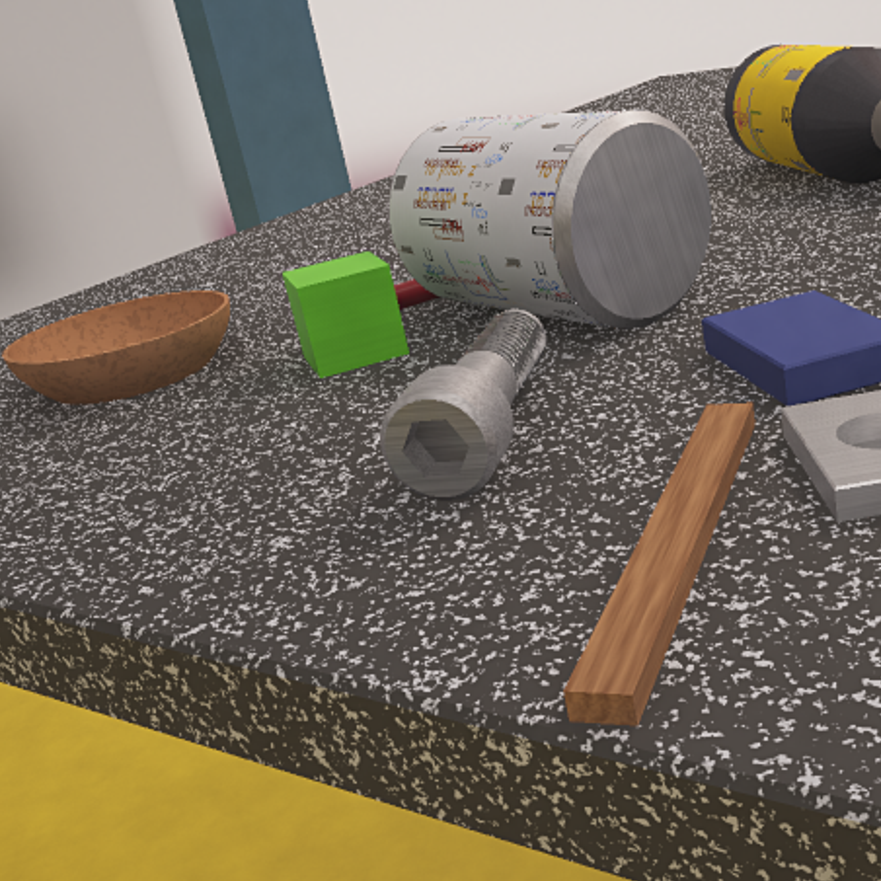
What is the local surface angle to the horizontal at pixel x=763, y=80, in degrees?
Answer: 53 deg.
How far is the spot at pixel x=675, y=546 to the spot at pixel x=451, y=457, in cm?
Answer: 8.1 centimetres.
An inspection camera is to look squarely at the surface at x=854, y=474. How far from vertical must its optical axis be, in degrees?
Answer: 1 deg.
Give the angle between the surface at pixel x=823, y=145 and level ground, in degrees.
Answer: 76 deg.
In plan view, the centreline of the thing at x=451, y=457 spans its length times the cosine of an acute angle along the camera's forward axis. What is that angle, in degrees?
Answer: 22 deg.
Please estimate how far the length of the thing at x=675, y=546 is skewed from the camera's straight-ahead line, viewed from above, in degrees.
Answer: 28 deg.
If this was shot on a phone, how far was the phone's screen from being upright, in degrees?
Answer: 21 deg.
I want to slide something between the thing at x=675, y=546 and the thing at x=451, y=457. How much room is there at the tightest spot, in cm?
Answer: 4.5 centimetres.
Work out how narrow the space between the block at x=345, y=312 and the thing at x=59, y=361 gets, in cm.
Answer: 3.1 centimetres.
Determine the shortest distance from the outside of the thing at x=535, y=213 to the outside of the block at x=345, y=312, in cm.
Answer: 1.3 centimetres.
